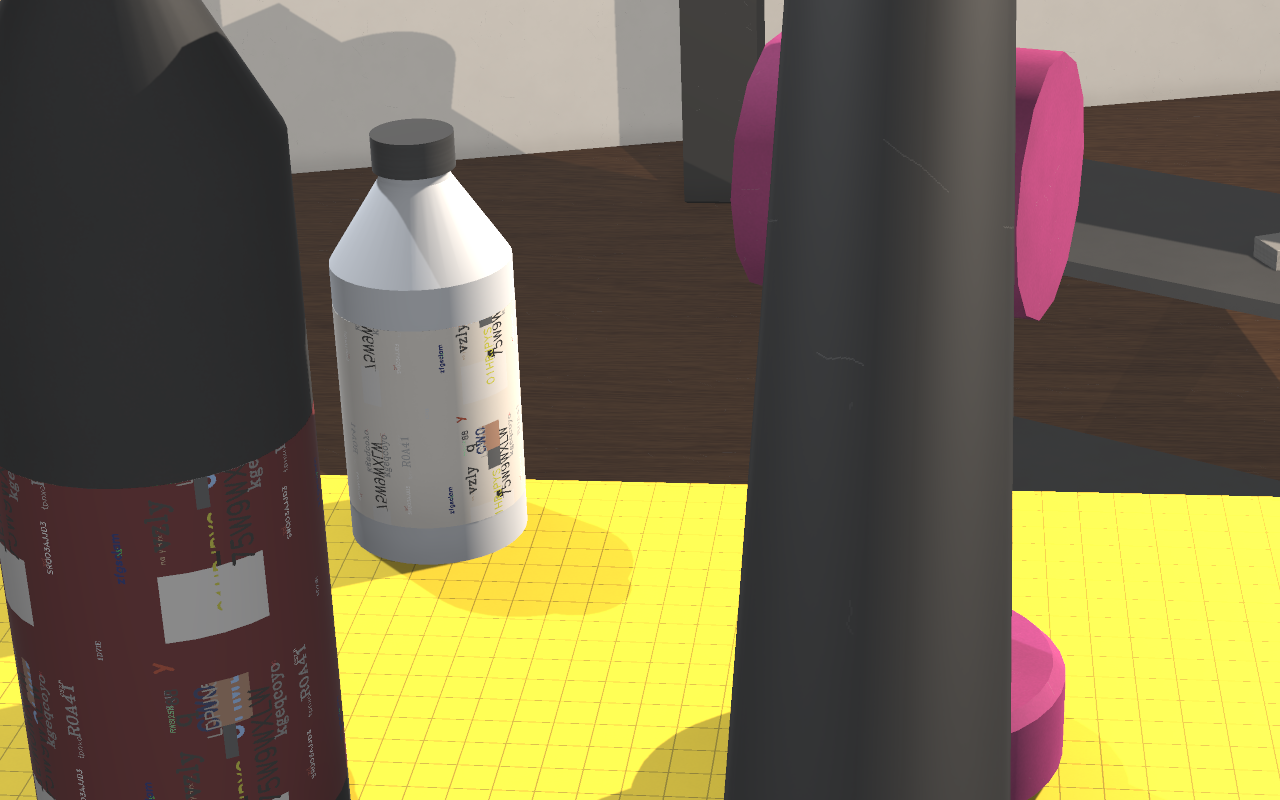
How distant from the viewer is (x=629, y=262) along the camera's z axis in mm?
3685

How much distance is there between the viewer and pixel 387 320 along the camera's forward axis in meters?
0.883

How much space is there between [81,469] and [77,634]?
0.162ft

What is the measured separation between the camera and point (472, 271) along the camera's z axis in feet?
2.900

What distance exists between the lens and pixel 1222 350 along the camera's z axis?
3.319 metres

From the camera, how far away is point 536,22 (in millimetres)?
4069

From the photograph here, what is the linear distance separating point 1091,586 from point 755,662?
1.313ft

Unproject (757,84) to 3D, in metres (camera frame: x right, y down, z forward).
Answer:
(0.033, -0.088, 0.699)

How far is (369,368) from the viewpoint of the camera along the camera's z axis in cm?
89.5

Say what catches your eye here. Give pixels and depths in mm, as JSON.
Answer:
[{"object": "bottle", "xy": [427, 359], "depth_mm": 888}]

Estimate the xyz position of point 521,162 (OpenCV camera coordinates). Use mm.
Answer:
(-195, -391, 4116)

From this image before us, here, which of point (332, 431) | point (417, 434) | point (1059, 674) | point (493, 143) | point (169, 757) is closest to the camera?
point (169, 757)

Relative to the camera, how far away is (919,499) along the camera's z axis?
0.520 metres

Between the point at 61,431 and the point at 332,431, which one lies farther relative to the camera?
the point at 332,431

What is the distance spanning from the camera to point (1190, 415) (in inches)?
123.50

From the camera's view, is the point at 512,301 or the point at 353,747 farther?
the point at 512,301

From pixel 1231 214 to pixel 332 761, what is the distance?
1.604 meters

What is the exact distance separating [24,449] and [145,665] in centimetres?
6.5
